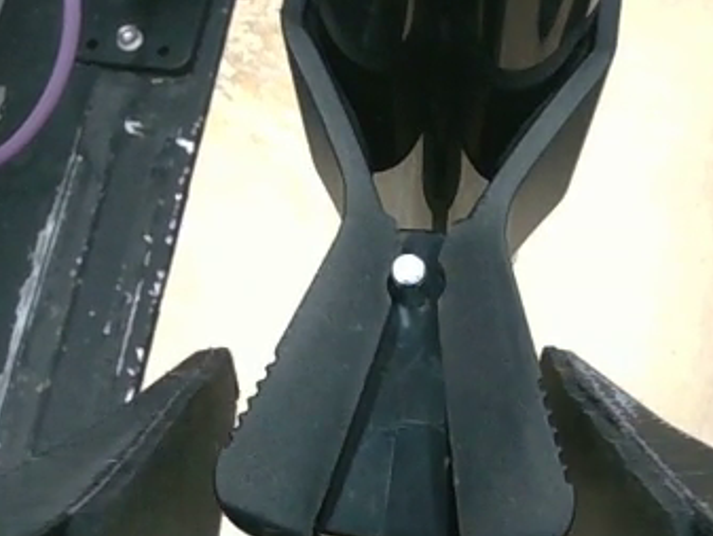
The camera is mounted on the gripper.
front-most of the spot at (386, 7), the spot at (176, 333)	The spot at (386, 7).
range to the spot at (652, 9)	47.2 centimetres.
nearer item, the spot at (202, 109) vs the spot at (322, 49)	The spot at (322, 49).
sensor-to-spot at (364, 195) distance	11.2 centimetres.
